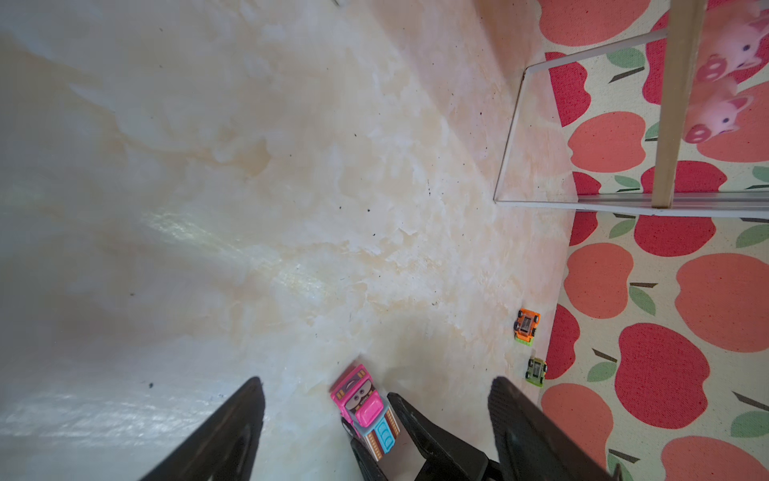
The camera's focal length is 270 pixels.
<question>left/right distance from the fingertips to the truck at 361,406</question>
<answer>Around 1.2 cm left.</answer>
<question>How far does the TCP still need to travel forward to reach the level of the truck at 361,406?</question>
<answer>Something like 5.5 cm.</answer>
